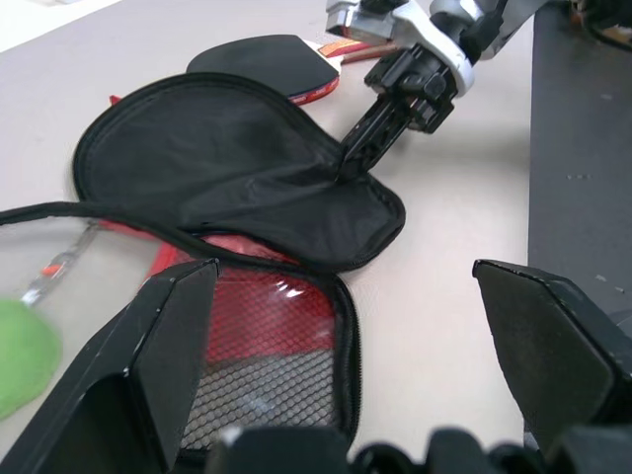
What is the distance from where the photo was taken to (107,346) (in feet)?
0.20

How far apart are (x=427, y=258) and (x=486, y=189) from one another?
0.300 feet

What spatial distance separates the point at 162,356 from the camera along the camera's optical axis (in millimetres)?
67

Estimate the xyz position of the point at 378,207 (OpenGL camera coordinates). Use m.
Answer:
(0.044, 0.022, -0.273)

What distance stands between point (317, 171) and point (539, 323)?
0.23 metres

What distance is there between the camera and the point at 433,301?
233mm

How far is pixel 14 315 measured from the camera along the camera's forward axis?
20.4 centimetres

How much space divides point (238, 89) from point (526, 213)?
27.1cm

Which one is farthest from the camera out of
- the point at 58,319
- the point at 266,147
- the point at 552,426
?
the point at 266,147

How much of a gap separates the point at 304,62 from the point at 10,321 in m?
0.35

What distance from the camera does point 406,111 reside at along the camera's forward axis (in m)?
0.27

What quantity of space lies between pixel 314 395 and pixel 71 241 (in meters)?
0.19

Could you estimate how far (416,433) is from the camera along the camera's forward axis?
18.5 cm

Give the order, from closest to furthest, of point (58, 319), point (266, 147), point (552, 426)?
point (552, 426)
point (58, 319)
point (266, 147)

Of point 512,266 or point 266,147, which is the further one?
point 266,147

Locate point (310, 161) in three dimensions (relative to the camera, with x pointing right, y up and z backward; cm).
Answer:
(-0.5, 6.1, -30.3)

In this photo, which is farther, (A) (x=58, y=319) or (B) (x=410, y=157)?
(B) (x=410, y=157)

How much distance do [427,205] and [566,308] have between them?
223mm

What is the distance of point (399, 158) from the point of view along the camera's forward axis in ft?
1.06

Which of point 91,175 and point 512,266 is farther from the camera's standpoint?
point 91,175

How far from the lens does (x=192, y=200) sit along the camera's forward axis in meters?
0.27

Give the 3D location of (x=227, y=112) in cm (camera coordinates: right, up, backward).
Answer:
(-7.9, 11.3, -34.3)

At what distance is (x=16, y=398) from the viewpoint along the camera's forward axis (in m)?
0.19
